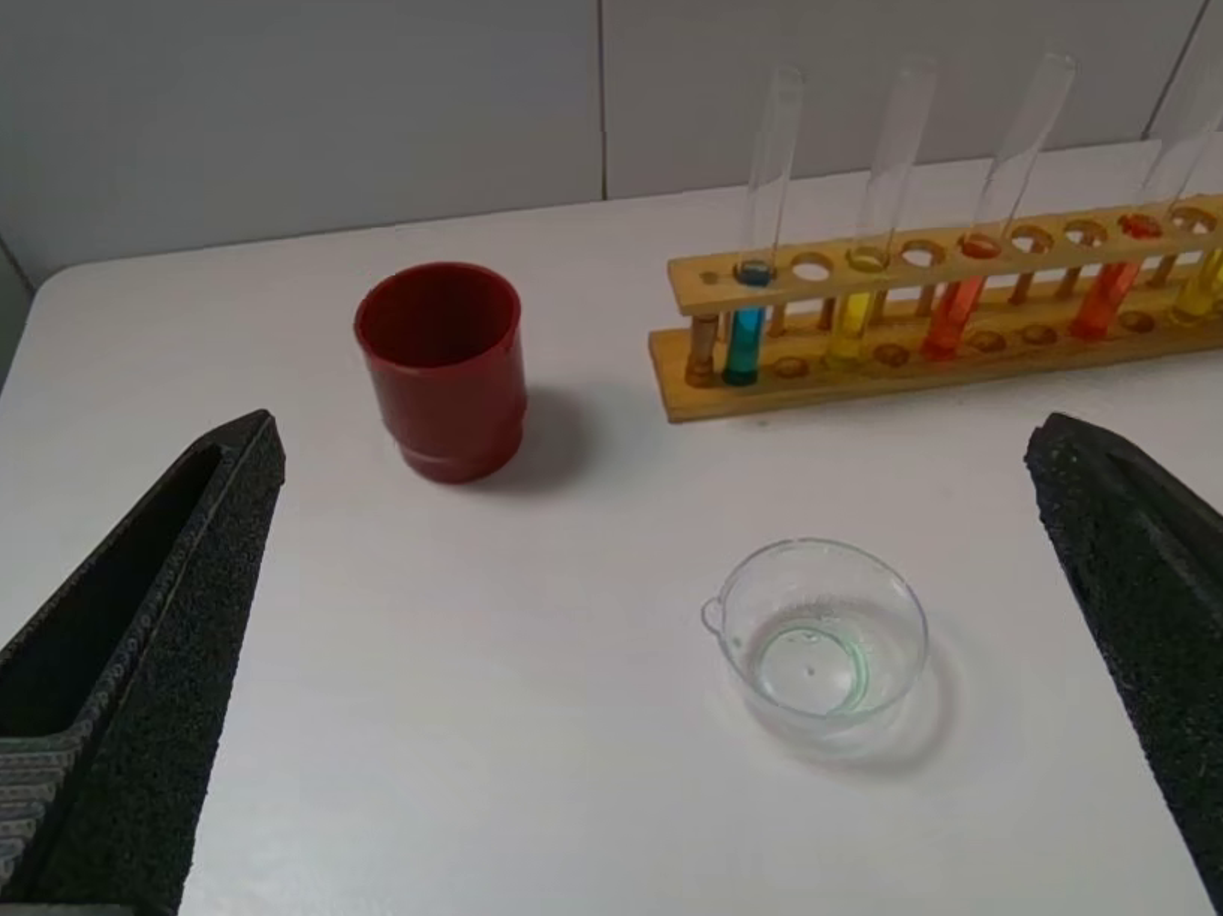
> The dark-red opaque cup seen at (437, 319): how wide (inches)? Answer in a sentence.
The dark-red opaque cup seen at (437, 319) measures 2.8 inches across.
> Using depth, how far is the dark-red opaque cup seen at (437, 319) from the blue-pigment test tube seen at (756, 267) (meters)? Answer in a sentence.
Measured point to point, the dark-red opaque cup seen at (437, 319) and the blue-pigment test tube seen at (756, 267) are 0.168 meters apart.
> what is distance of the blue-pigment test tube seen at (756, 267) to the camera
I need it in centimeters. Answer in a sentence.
In camera coordinates, the blue-pigment test tube seen at (756, 267) has a depth of 47.8 centimeters.
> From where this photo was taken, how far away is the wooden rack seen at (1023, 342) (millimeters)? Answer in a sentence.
The wooden rack seen at (1023, 342) lies at roughly 545 millimeters from the camera.
